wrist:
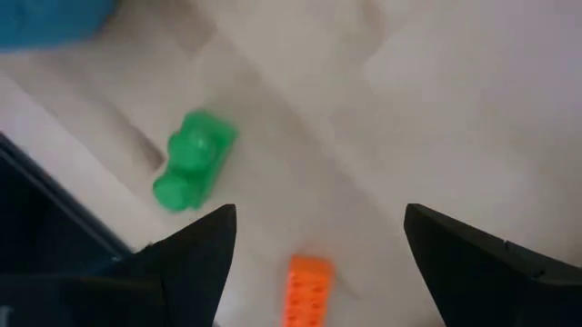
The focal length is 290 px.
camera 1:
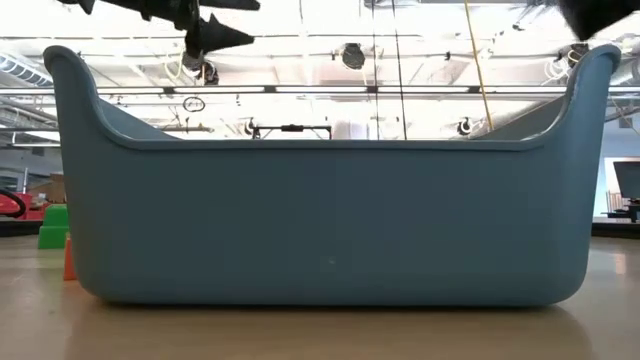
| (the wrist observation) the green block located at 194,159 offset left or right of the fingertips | left: 2.9 in |
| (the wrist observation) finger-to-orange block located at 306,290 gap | 5.8 in |
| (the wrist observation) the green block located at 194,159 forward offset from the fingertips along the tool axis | 3.1 in |
